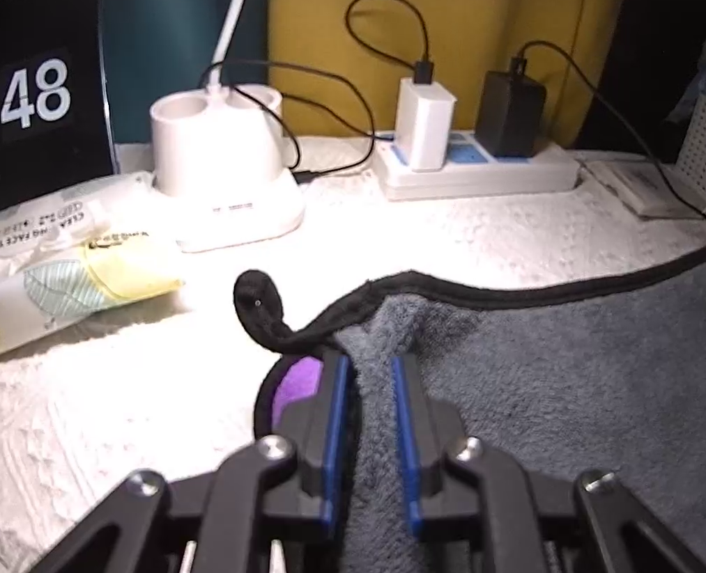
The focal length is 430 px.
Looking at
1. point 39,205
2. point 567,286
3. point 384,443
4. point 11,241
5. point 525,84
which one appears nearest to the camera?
point 384,443

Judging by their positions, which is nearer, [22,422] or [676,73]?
[22,422]

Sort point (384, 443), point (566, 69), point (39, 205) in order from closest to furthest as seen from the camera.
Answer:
1. point (384, 443)
2. point (39, 205)
3. point (566, 69)

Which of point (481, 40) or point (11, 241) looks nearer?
point (11, 241)

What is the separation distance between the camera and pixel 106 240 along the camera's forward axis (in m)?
0.192

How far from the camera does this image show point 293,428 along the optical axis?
9.1cm

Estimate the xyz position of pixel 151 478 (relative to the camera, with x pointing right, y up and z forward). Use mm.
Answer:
(-39, -38, 70)

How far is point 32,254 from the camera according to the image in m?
0.179

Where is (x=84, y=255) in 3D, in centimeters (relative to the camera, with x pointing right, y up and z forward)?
(-13.2, 1.3, 17.9)

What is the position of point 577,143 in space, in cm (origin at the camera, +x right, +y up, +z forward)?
(25.9, 16.2, 42.4)

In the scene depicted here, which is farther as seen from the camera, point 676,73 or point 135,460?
point 676,73

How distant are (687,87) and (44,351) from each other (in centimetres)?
65.3

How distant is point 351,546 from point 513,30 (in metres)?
0.377

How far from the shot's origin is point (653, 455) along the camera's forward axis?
0.370 feet

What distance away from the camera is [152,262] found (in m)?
0.197

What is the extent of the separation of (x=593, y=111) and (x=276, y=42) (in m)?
0.347

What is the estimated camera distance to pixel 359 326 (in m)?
0.139

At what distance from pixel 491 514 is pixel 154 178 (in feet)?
0.946

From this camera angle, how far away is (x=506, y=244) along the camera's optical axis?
28.4cm

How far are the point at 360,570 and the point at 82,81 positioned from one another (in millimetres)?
323

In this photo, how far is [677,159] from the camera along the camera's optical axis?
0.416m

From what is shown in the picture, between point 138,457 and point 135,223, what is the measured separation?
12.3 cm

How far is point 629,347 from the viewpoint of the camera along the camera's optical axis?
14.2 centimetres
